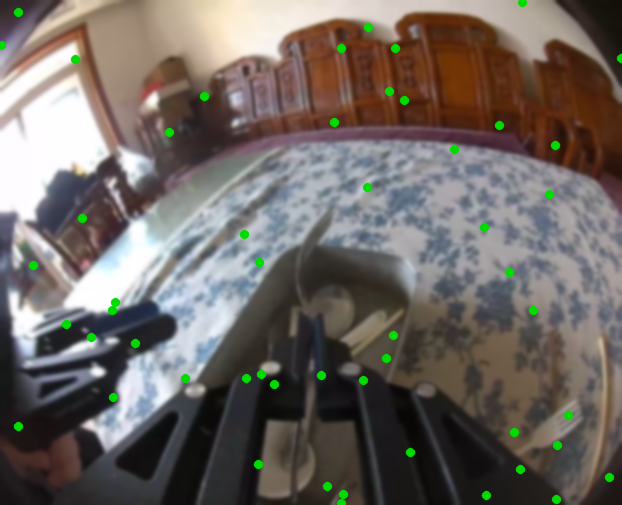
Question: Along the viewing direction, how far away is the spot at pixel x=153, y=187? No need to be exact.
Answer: 1.44 meters

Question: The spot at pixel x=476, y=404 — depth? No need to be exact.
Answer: 0.12 meters

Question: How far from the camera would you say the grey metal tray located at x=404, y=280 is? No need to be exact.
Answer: 0.18 meters

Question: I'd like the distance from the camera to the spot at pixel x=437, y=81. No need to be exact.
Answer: 0.76 meters

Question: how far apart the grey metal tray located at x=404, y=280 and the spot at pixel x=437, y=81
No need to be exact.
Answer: 1.17 meters

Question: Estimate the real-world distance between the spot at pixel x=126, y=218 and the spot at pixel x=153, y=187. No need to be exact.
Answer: 0.40 meters

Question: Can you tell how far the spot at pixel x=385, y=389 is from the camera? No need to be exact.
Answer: 0.07 meters

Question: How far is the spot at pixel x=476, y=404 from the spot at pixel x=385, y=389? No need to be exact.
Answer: 0.13 meters

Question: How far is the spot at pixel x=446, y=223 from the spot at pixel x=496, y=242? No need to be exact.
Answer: 0.07 meters

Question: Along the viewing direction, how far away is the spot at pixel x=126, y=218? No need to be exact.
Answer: 1.15 meters

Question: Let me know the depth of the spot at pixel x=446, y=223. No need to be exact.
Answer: 0.27 meters

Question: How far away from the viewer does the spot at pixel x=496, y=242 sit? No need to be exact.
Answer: 0.23 meters

